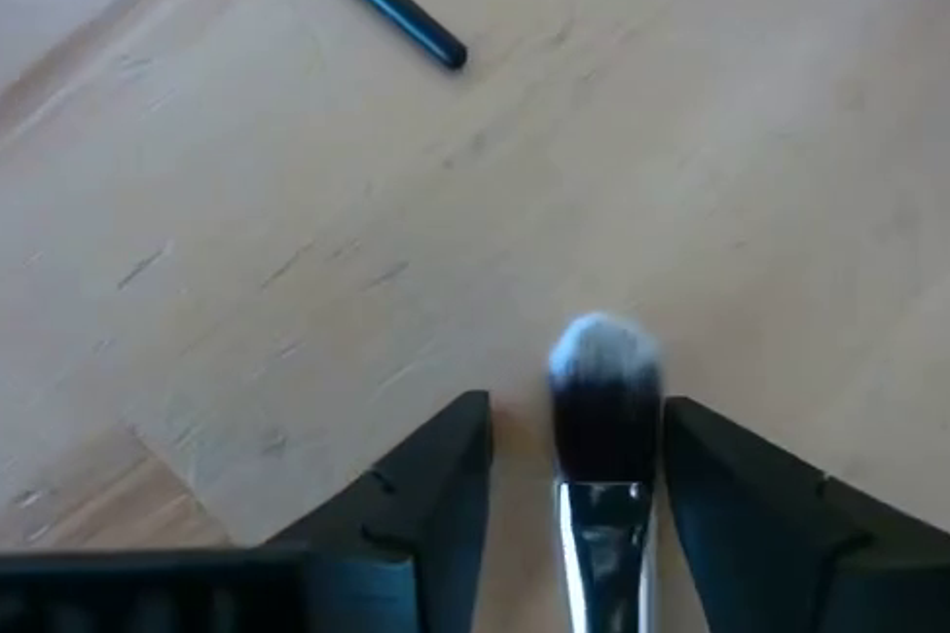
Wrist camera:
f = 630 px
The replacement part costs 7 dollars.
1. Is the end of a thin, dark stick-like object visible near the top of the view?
Yes, it is.
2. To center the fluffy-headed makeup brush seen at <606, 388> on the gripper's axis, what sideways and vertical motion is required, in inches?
Right by 0.1in, up by 0.3in.
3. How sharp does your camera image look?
The image is rather soft and slightly blurry.
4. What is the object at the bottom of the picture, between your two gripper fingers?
It is a brush with dark bristles that have a pale tip.
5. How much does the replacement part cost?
7 dollars
